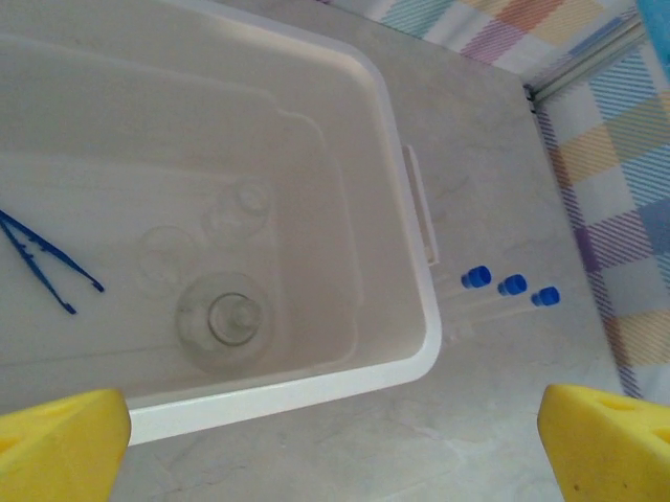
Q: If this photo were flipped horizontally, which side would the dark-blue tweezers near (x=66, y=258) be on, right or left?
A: Right.
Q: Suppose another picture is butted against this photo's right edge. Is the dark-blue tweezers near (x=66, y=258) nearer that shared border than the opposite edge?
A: No.
